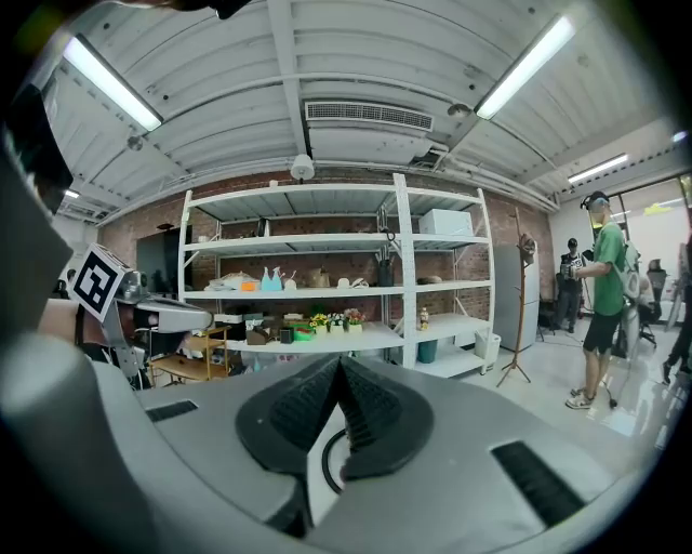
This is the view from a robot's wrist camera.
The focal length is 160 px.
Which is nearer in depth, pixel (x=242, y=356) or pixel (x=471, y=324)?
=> pixel (x=471, y=324)
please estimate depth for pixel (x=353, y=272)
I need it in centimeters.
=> 184 cm
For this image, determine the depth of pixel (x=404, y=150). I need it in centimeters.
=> 152 cm
